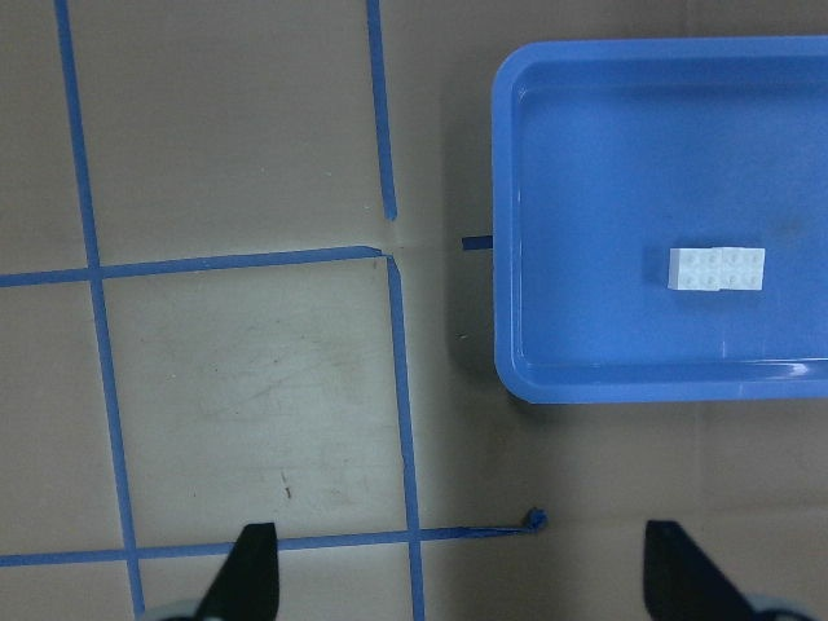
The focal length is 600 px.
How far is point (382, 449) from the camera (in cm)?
49.5
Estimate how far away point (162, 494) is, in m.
0.501
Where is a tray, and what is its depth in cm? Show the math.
Pixel: (637, 149)
Edge pixels: (659, 41), (663, 400)
Apparent size = √((663 - 659)² + (400 - 41)²) = 359 px
Real size ≈ 26.3 cm
Depth = focal length · real size / apparent size = 600 · 26.3 / 359 = 44.0 cm
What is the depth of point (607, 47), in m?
0.427
